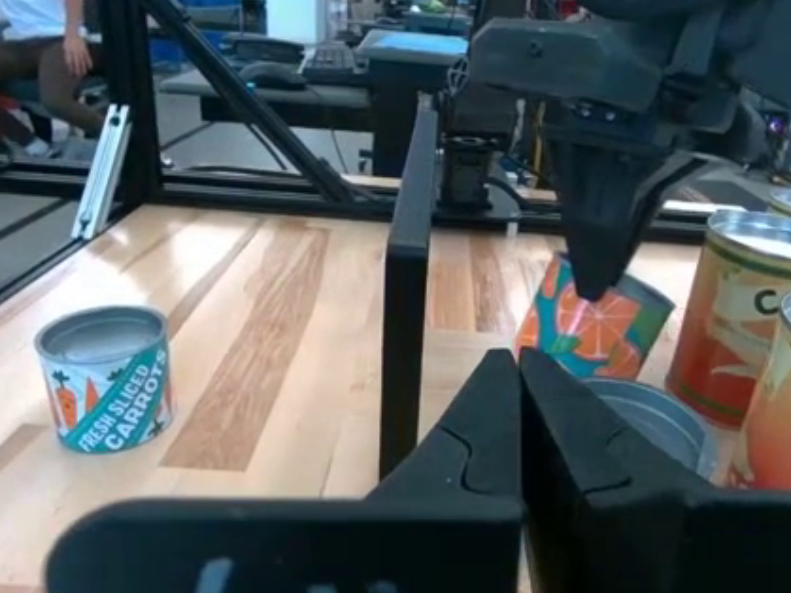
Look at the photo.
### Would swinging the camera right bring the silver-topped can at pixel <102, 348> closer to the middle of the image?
no

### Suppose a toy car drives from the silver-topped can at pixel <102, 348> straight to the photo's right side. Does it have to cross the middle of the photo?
yes

